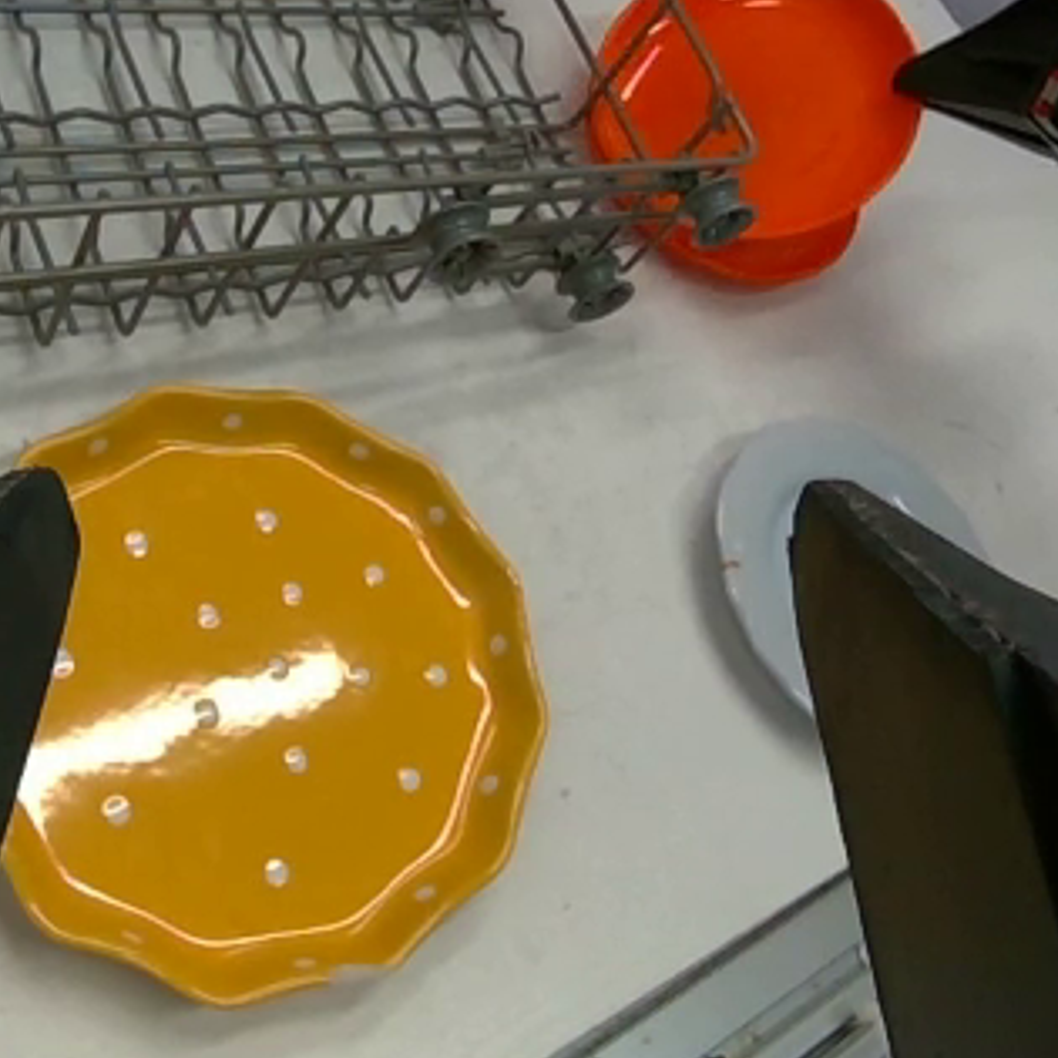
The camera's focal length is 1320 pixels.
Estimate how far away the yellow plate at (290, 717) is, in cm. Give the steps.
Actual size ≈ 19.2 cm
Edges: (263, 995), (294, 394)
Size in the image = √((294 - 263)² + (995 - 394)²) = 602 px
Distance = focal length · actual size / size in the image = 1320 · 19.2 / 602 = 42.1 cm
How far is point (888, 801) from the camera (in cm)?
11.4
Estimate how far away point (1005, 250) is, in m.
0.750
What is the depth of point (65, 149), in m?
0.493
